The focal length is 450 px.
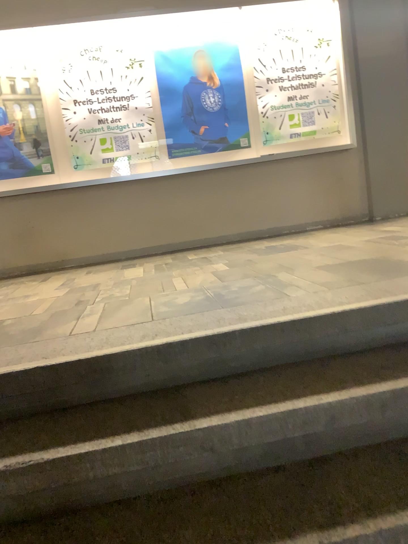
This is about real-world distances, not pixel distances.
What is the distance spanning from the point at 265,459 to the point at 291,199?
371 cm

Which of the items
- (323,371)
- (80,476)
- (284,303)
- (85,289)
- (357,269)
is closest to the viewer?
(80,476)

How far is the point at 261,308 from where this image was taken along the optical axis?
1675mm

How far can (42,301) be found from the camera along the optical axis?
8.46ft

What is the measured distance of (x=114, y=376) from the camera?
4.78ft

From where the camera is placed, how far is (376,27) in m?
4.53

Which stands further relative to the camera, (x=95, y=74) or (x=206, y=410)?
(x=95, y=74)

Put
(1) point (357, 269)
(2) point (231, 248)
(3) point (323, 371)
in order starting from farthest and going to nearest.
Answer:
(2) point (231, 248), (1) point (357, 269), (3) point (323, 371)

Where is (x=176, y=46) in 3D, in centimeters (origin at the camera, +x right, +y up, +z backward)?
(-26, 210, -434)

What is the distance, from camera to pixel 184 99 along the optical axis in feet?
14.5

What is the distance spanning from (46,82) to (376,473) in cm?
425

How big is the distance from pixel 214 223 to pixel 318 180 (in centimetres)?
118

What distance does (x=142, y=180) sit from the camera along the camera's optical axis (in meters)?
4.42

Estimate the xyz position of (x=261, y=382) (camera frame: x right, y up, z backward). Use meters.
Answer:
(0.18, -0.36, -1.41)

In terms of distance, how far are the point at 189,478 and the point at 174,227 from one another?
11.4 feet

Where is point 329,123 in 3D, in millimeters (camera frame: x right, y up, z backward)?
(1286, 1454, -4605)

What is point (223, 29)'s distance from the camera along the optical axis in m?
4.38

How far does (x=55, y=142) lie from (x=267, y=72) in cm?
218

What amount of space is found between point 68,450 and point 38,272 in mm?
3454

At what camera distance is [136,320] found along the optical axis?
1.78 metres

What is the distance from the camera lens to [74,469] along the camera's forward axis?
46.2 inches

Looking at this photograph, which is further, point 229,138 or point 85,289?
point 229,138

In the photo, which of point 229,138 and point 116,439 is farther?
point 229,138
